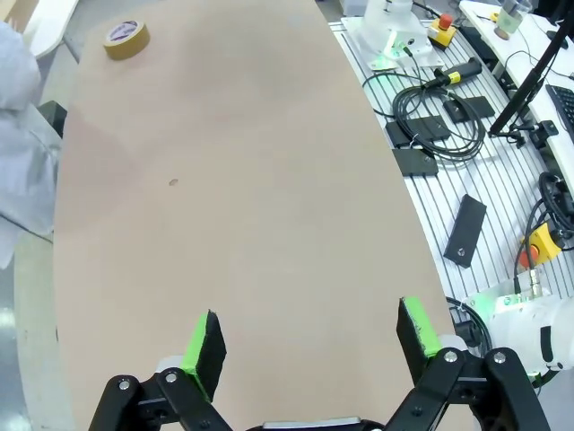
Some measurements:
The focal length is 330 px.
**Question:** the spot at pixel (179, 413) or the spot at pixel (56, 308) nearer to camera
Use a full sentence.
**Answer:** Between the spot at pixel (56, 308) and the spot at pixel (179, 413), the nearer to the camera turns out to be the spot at pixel (179, 413).

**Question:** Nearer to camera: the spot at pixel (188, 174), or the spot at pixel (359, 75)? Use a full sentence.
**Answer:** Between the spot at pixel (188, 174) and the spot at pixel (359, 75), the one more in the foreground is the spot at pixel (188, 174).

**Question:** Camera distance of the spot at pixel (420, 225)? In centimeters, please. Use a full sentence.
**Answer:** In camera coordinates, the spot at pixel (420, 225) has a depth of 46.1 cm.

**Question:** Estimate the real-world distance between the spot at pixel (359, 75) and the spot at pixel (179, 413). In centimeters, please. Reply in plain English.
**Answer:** Straight-line distance, the spot at pixel (359, 75) to the spot at pixel (179, 413): 83.0 cm.

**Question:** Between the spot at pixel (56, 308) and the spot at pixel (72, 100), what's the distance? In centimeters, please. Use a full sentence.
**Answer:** The segment joining the spot at pixel (56, 308) and the spot at pixel (72, 100) has a length of 44.3 cm.

